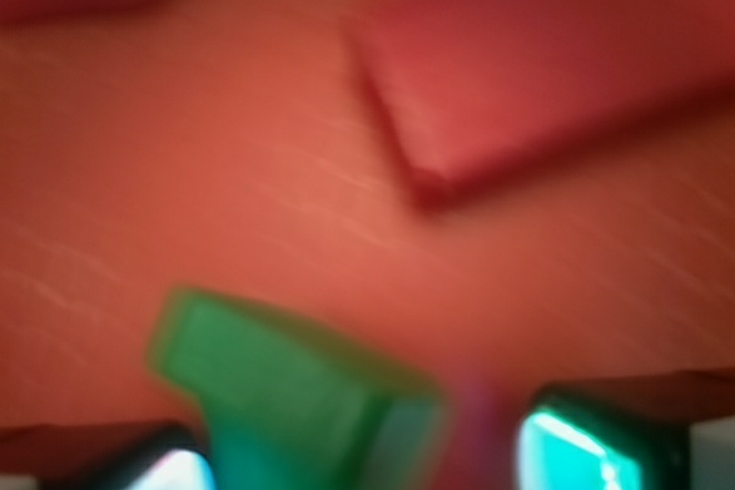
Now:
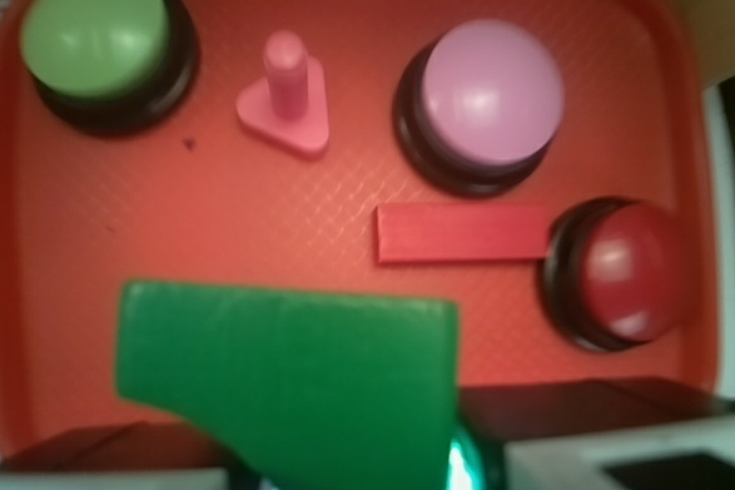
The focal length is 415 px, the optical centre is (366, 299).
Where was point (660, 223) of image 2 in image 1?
out of view
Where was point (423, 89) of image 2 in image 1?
out of view
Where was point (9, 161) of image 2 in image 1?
out of view
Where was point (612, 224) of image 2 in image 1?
out of view
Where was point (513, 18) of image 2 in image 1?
out of view
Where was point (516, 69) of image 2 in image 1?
out of view
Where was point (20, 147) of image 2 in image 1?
out of view
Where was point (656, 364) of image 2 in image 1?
out of view
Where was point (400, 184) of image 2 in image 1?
out of view
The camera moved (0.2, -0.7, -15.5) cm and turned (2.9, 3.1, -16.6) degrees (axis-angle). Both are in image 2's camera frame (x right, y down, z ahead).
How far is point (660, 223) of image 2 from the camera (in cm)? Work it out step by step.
Match in image 1: out of view, so can't triangulate
Estimated depth: about 21.1 cm
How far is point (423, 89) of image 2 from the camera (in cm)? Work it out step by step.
Match in image 1: out of view, so can't triangulate
Estimated depth: about 19.6 cm
